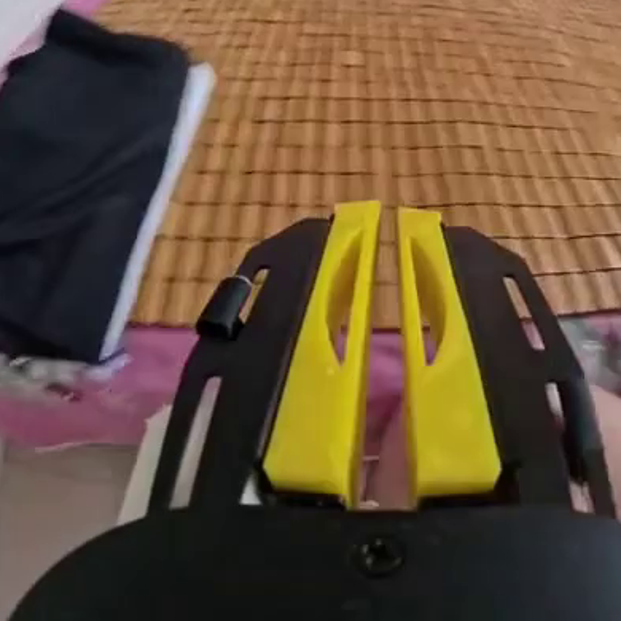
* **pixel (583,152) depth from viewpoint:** 47.5 cm
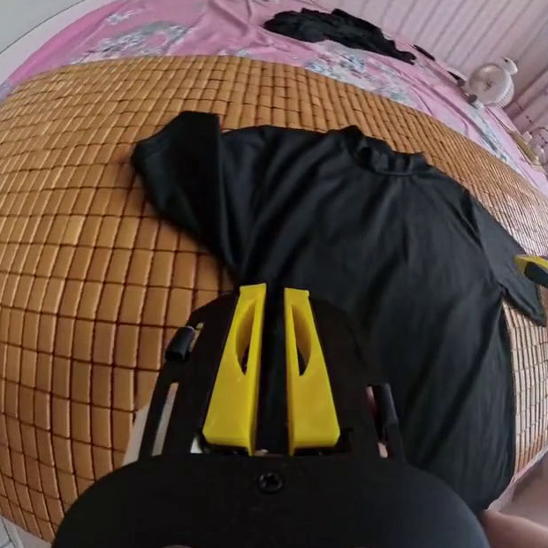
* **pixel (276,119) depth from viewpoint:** 38.6 cm
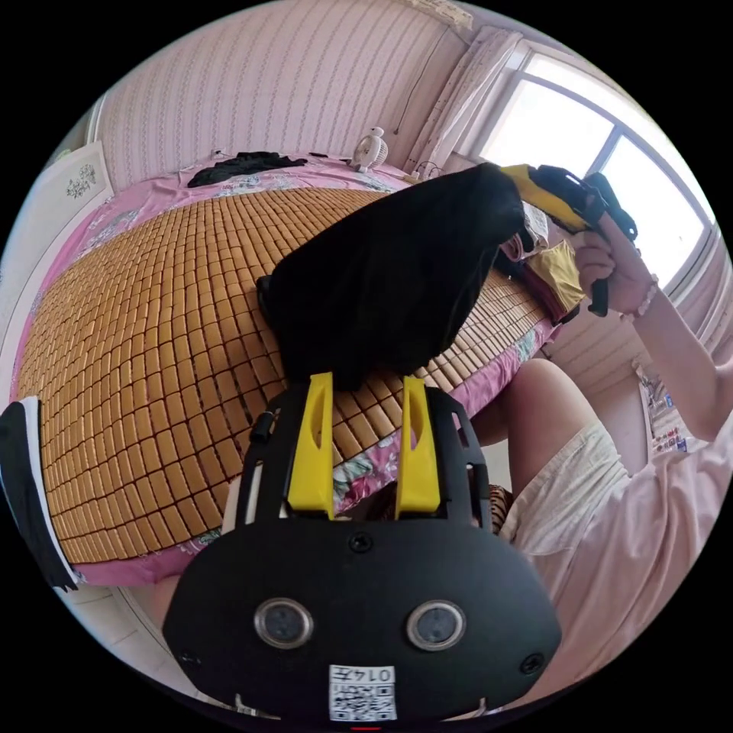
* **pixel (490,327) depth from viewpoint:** 46.9 cm
